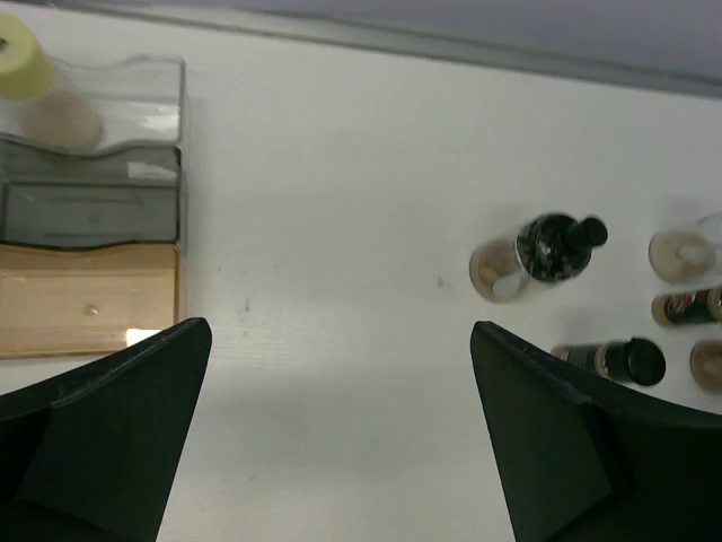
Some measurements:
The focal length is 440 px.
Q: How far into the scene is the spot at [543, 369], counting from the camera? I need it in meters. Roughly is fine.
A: 0.10 m
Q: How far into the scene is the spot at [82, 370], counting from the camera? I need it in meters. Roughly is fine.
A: 0.10 m
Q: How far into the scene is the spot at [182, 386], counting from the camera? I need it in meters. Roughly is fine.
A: 0.13 m
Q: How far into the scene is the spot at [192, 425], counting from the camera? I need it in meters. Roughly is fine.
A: 0.37 m
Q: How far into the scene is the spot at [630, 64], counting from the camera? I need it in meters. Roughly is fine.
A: 0.58 m
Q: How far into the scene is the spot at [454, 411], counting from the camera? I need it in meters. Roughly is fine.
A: 0.42 m
